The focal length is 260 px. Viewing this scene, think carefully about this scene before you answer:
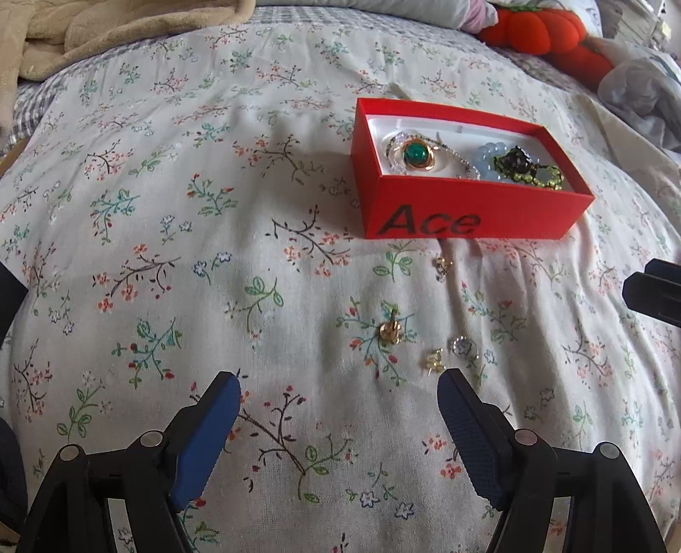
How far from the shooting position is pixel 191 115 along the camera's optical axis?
0.858 feet

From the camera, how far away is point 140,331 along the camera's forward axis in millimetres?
149

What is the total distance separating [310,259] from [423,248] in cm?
7.7

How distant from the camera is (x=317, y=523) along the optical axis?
11.4cm

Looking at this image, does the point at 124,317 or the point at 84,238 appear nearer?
the point at 124,317

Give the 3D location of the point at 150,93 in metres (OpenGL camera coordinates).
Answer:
(-0.267, 0.270, -0.317)

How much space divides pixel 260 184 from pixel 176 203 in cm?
6.4

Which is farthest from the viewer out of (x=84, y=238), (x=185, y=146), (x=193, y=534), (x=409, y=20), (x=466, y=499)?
(x=409, y=20)

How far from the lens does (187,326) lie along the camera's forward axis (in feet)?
0.512

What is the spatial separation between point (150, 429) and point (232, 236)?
0.125m

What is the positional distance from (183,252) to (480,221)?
0.651ft

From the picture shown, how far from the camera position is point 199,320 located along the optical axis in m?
0.159

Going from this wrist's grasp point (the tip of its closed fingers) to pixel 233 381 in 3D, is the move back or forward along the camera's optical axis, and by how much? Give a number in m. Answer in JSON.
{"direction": "back", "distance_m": 0.024}

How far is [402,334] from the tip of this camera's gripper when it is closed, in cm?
5.7

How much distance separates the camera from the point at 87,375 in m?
0.129

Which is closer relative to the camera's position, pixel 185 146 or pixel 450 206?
pixel 450 206

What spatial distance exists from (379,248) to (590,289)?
18.7cm

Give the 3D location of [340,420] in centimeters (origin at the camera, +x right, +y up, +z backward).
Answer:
(-0.1, -6.7, -14.6)

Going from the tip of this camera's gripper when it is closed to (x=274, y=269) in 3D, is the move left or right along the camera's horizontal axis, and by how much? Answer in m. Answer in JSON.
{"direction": "left", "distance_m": 0.039}

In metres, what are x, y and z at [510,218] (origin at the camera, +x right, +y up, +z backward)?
(0.120, 0.049, -0.197)

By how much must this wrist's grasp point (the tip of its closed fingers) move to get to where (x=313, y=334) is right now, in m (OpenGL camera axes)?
(-0.015, 0.009, -0.039)

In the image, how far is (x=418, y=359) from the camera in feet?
0.553

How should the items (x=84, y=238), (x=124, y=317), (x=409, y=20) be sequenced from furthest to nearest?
(x=409, y=20) > (x=84, y=238) > (x=124, y=317)

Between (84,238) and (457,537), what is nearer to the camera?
(457,537)

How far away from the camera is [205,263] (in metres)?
0.176

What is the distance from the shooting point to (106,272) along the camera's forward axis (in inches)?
6.38

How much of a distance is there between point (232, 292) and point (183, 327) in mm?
35
